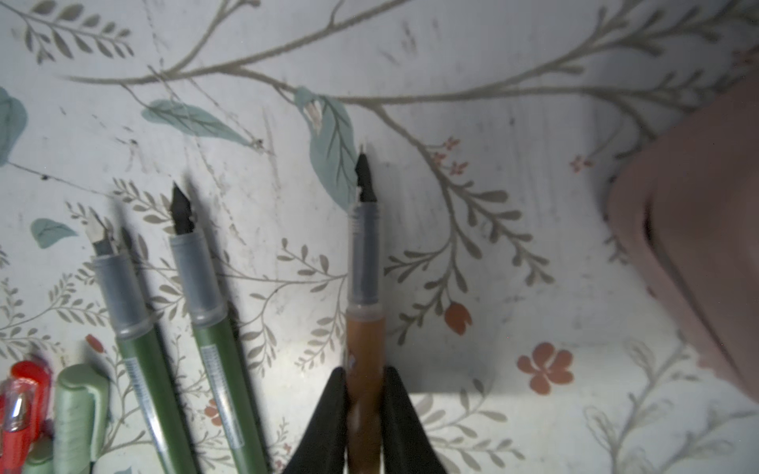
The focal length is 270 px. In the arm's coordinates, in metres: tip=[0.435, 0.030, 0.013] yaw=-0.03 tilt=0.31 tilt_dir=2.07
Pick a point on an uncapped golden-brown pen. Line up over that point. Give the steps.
Uncapped golden-brown pen: pixel (365, 324)
Spot straight below the gripper: (369, 384)
Error right in the image ≈ 0.001 m
Error up in the image ≈ 0.029 m
Image right, in the arm's axes = (cos(yaw), sin(yaw)) = (cos(-0.03), sin(-0.03)) = (1.000, -0.030)
Image up, in the arm's axes = (-sin(yaw), cos(yaw)) = (0.030, 1.000)
Move = error right × image right + error up × image up = 0.001 × (1.000, -0.030) + 0.029 × (0.030, 1.000) = (0.002, 0.029) m
Target = tip + move = (0.435, 0.030) + (0.002, 0.029) = (0.437, 0.059) m
Length of the move = √(0.002² + 0.029²) = 0.029 m
Lined up already (within 0.02 m)? 0.029 ≥ 0.02, so no
